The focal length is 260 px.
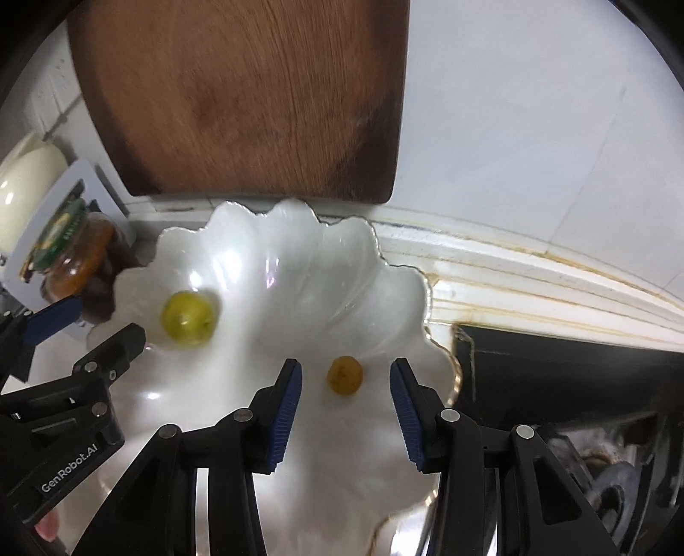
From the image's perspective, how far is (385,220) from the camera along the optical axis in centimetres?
22.0

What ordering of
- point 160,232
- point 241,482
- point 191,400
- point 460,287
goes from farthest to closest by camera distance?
point 160,232
point 460,287
point 191,400
point 241,482

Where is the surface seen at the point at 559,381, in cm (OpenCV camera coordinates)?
(19.8, 8.1, 17.5)

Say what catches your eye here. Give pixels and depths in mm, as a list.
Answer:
- scalloped white dish (274, 240): 220 mm
- white counter (492, 274): 222 mm

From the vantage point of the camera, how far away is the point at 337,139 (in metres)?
0.127

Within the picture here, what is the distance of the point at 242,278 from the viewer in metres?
0.228

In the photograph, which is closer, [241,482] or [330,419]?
[241,482]

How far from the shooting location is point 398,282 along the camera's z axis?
0.175 m

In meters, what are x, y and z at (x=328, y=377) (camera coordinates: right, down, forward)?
(-0.013, 0.061, 0.187)

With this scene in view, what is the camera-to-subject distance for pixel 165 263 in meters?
0.199

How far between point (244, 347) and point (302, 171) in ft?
0.482

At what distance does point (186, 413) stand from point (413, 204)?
25.7 cm

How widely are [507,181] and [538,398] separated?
0.592 ft

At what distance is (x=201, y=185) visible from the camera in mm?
175

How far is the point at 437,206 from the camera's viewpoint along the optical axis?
194mm

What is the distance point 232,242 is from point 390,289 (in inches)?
5.66

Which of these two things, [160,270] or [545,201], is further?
[160,270]

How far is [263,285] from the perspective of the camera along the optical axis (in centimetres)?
23.0
